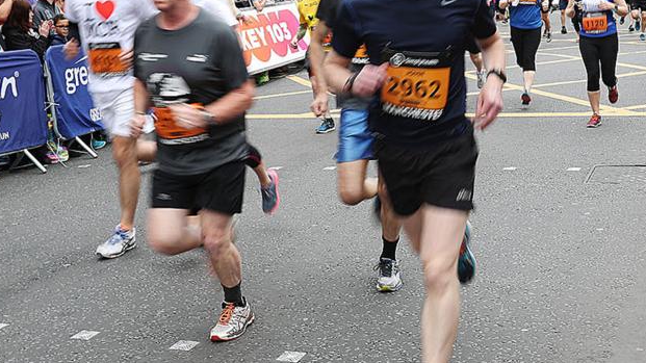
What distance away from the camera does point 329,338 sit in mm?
4685

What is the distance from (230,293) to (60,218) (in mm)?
3150

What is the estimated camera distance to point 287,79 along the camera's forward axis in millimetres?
17137

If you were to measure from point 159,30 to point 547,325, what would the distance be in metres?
2.34

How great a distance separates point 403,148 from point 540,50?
16439 mm

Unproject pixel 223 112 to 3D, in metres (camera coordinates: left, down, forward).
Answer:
(0.46, -0.32, 4.41)

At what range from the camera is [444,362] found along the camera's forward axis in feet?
11.6

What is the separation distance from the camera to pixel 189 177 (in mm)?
4496

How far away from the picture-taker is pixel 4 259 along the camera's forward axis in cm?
641

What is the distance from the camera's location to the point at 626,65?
16105 millimetres

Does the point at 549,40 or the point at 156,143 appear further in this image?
the point at 549,40

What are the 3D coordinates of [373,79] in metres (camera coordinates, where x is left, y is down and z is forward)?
(-0.20, -0.40, 3.77)

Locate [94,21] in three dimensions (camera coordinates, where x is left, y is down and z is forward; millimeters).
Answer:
(1537, -1076, 6400)

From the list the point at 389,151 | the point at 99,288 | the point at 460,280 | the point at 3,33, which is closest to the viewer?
the point at 389,151

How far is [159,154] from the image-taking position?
4.60 metres

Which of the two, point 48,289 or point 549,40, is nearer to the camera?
point 48,289

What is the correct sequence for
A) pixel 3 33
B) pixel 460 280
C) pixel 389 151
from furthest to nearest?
pixel 3 33, pixel 460 280, pixel 389 151

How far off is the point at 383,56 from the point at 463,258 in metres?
1.24

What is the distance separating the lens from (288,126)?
11.6 m

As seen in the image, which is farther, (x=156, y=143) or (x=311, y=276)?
(x=311, y=276)

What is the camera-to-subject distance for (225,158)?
4.52 m

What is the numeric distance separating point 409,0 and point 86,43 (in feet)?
10.8

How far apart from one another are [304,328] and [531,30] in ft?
27.7
